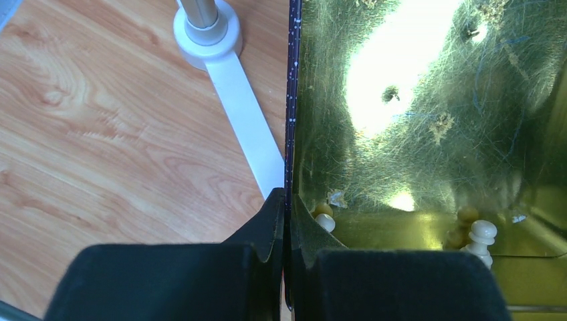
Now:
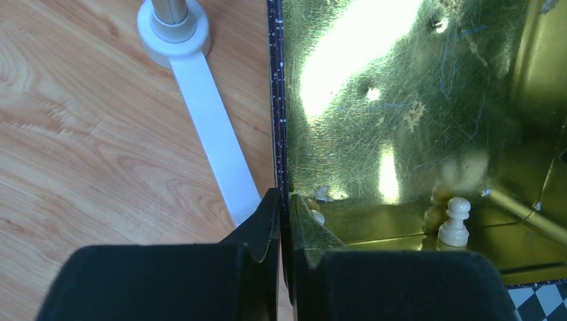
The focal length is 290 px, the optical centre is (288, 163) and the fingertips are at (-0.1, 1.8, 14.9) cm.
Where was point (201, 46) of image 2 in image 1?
[233, 46]
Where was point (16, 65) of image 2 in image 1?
[76, 80]
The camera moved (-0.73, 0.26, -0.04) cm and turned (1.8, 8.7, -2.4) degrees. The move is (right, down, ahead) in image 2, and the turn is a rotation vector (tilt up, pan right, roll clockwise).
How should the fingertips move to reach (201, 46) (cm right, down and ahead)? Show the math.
Same point in image 1: (233, 46)
Lens distortion: small
Corrected for the turn = (233, 46) rotated by (-1.8, -8.7, 2.4) degrees = (192, 49)
Disparity in x = 192 - 201 = -9 px, too small to triangulate
Estimated depth ~ 24.3 cm
Right of the camera = (x - centre x) * depth / focal length = (201 - 288) * 24.3 / 290 = -7.3 cm
Down from the camera = (y - centre y) * depth / focal length = (46 - 163) * 24.3 / 290 = -9.8 cm
Offset = (right, down, depth) - fingertips = (-7.3, -9.8, 24.3) - (-0.1, 1.8, 14.9) = (-7.2, -11.6, 9.4) cm
Is that point where the fingertips would close? no
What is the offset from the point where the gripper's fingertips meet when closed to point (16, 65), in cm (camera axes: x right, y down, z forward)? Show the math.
Same point in image 1: (76, 80)
Lens distortion: small
Corrected for the turn = (76, 80) rotated by (-1.8, -8.7, 2.4) degrees = (6, 68)
Disparity in x = 6 - 16 = -10 px
Pixels from centre = 6 - 288 = -282 px
Depth = (focal length * move right - pixels from centre * move ahead) / disparity = (290 * (-0.73) - (-282) * (-0.04)) / (-10) = (-211.7 - 11.28) / (-10) = -222.98 / (-10) = 22.3 cm
Right of the camera ~ -21.3 cm
Down from the camera ~ -7.6 cm
Offset = (right, down, depth) - fingertips = (-21.3, -7.6, 22.3) - (-0.1, 1.8, 14.9) = (-21.2, -9.4, 7.4) cm
Is that point where the fingertips would close? no
